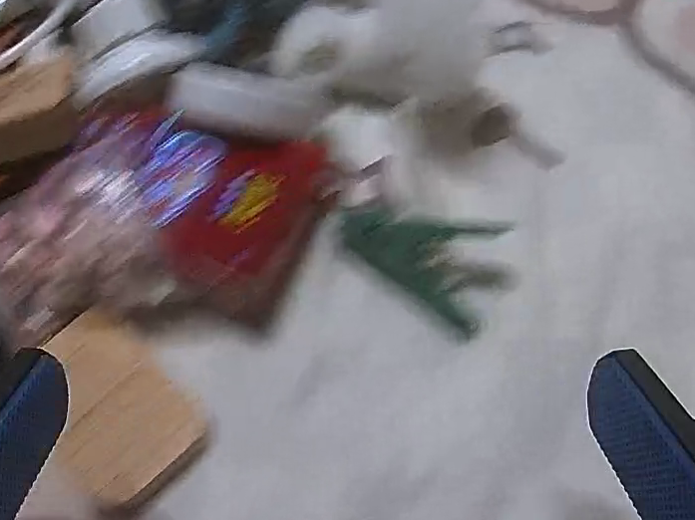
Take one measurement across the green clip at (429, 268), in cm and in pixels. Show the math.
True span ~ 4.6 cm
Edge pixels: (349, 251), (494, 282)
Span in pixels = sqrt((494 - 349)**2 + (282 - 251)**2) = 148 px
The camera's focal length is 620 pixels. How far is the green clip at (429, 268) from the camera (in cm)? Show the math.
Distance from the camera = focal length * true span / span in pixels = 620 * 4.6 / 148 = 19.3 cm
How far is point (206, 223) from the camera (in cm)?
17.4
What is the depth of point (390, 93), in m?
0.22
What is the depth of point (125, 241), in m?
0.16
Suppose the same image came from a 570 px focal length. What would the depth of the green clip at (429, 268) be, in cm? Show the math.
Distance from the camera = focal length * true span / span in pixels = 570 * 4.6 / 148 = 17.7 cm
